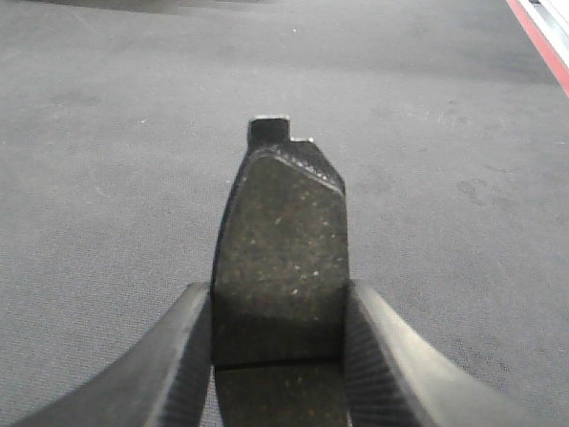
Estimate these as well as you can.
The surface at (369, 307) is at a depth of 102 millimeters.
From the viewpoint of this photo, the surface at (272, 57) is 818 millimeters away.
The surface at (339, 123) sits 656 millimeters from the camera.
Between the surface at (560, 355) and the surface at (71, 103), the more distant from the lens is the surface at (71, 103).
Relative to the camera, the surface at (474, 23) sits at a depth of 979 millimeters.
The surface at (116, 219) and the surface at (71, 103) sit about 276 millimeters from each other.
From the lens, the surface at (116, 219) is about 490 millimeters away.
